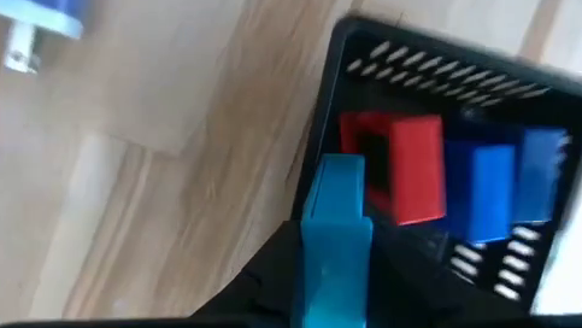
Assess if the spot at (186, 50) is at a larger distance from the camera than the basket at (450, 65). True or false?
True
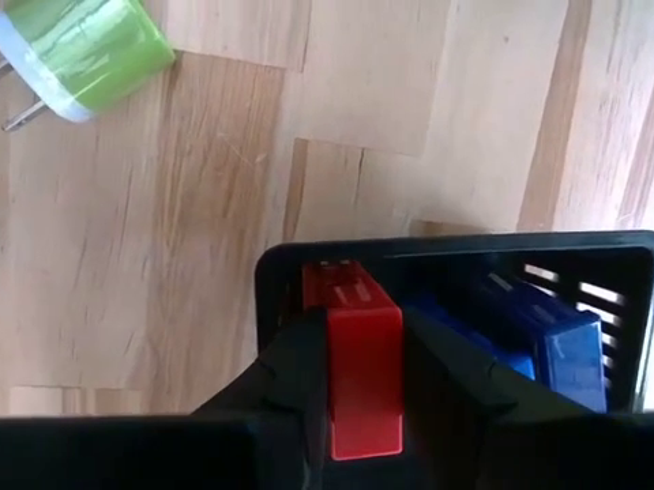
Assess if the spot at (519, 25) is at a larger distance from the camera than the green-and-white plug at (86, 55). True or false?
True
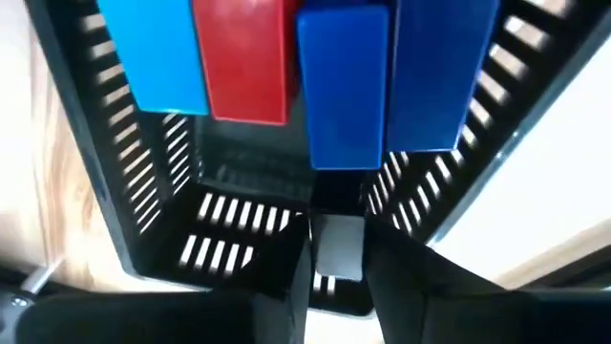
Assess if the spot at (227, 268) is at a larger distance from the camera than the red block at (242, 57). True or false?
True
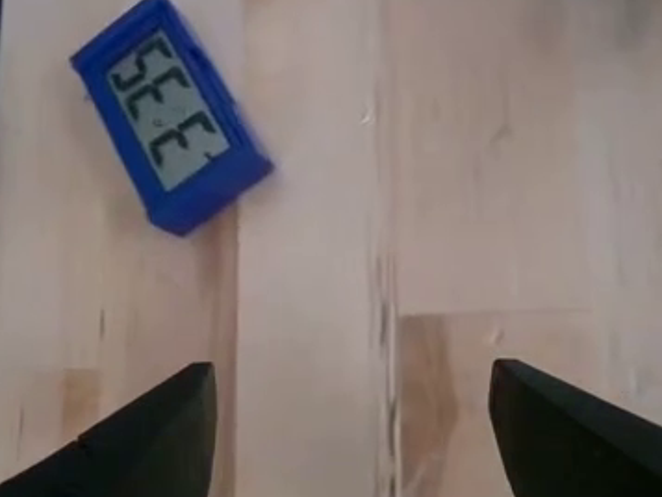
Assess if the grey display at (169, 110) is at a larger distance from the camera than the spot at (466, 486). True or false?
True
